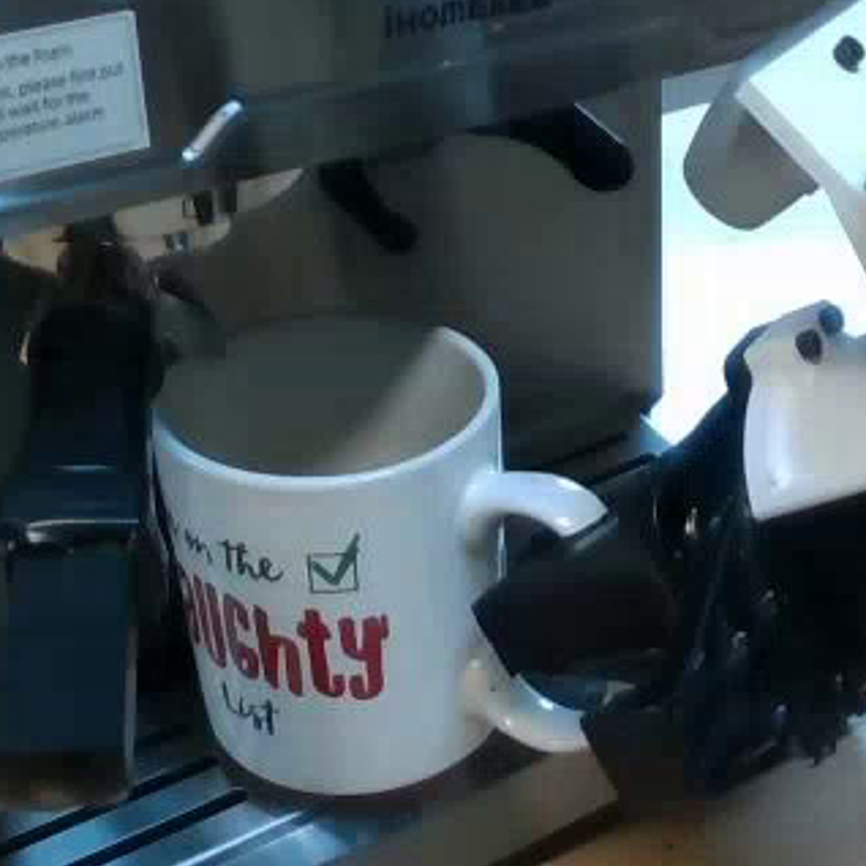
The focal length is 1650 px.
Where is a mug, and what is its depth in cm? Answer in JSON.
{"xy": [339, 488], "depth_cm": 35.3}
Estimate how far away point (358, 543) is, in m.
0.363
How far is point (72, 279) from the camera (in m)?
0.330
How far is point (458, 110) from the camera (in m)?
0.333
